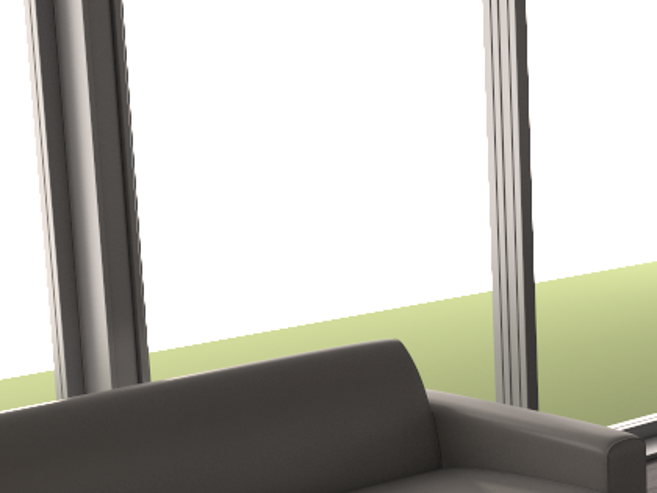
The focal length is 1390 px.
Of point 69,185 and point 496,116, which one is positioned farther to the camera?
point 496,116

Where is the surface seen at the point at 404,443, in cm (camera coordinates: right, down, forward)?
(20, 53, 375)

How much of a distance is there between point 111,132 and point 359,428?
1029 millimetres

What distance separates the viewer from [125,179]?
12.2 feet

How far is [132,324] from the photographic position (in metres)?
3.78

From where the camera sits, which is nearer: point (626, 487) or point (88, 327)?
point (626, 487)

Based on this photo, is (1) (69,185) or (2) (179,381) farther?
(1) (69,185)

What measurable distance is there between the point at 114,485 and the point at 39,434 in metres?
0.22

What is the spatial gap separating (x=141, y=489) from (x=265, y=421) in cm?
40

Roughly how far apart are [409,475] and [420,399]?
0.69ft

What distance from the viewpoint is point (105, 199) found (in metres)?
3.70

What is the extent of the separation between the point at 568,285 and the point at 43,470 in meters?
6.68

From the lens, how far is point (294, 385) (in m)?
3.60

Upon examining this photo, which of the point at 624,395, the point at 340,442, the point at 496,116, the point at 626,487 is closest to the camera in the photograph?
the point at 626,487

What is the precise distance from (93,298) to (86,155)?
0.39 metres

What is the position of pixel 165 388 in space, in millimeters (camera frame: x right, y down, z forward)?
(-406, 353, 3409)

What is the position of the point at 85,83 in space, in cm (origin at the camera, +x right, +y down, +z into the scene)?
(-64, -43, 365)

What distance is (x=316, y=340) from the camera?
7.86 meters

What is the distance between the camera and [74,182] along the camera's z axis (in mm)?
3758

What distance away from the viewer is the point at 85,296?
3.79 m

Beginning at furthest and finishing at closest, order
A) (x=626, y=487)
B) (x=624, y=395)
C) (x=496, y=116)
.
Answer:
(x=624, y=395), (x=496, y=116), (x=626, y=487)

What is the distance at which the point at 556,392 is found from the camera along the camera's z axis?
6291 millimetres

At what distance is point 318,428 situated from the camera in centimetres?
359
